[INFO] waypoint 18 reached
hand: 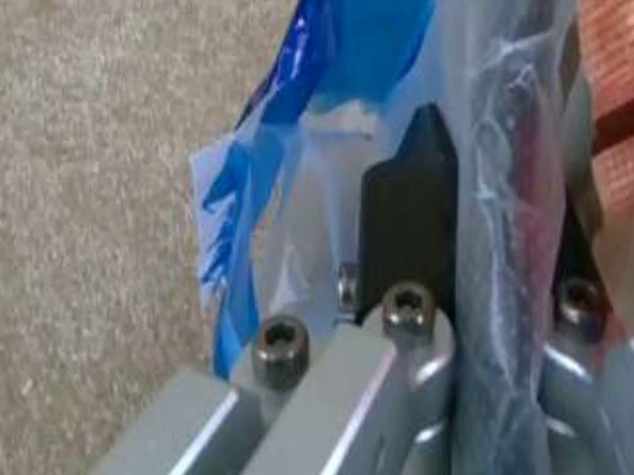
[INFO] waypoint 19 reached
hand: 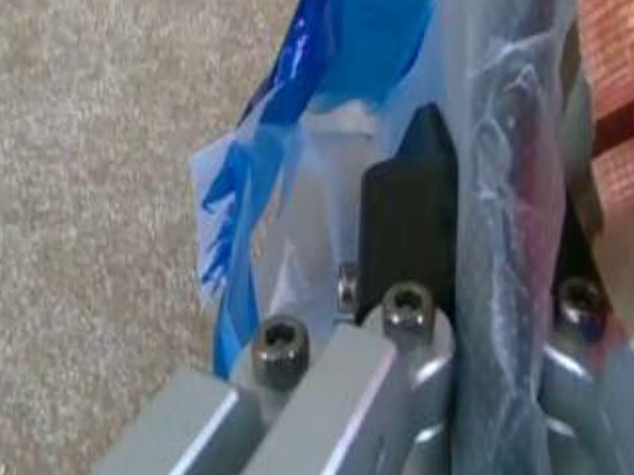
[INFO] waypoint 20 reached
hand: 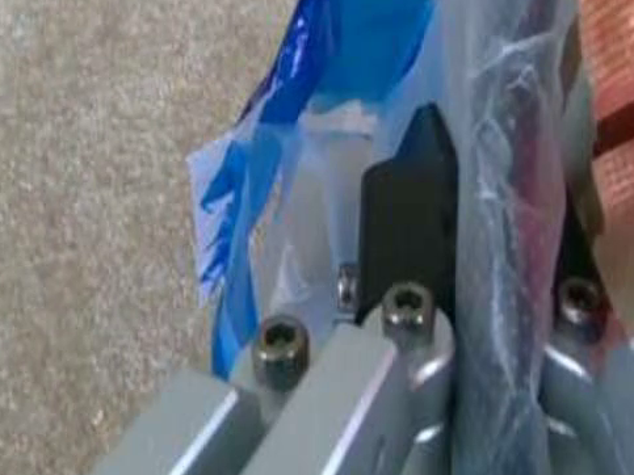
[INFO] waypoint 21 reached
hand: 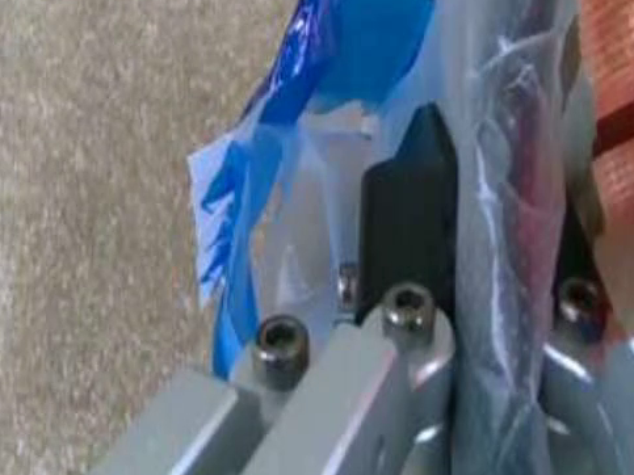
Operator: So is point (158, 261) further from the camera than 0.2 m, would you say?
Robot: yep
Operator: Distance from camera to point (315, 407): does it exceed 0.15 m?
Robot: nope
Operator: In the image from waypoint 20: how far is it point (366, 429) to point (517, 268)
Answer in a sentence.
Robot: The real-world distance between point (366, 429) and point (517, 268) is approximately 0.036 m.
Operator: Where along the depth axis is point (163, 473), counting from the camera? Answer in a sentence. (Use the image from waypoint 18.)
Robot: The estimated depth of point (163, 473) from the camera is 0.077 m.
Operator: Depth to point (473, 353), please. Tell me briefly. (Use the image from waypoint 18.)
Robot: In camera coordinates, point (473, 353) has a depth of 0.102 m.
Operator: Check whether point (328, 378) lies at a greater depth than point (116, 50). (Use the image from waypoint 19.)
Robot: nope
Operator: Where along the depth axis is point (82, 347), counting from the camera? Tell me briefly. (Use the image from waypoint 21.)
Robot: Measured from the camera, point (82, 347) is 0.331 m away.
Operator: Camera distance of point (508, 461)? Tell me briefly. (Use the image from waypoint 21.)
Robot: Measured from the camera, point (508, 461) is 0.100 m away.
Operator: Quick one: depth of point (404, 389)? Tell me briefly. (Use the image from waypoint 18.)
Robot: The picture puts point (404, 389) at a depth of 0.093 m.
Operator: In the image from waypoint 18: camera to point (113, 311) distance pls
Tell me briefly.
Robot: The depth of point (113, 311) is 0.361 m.
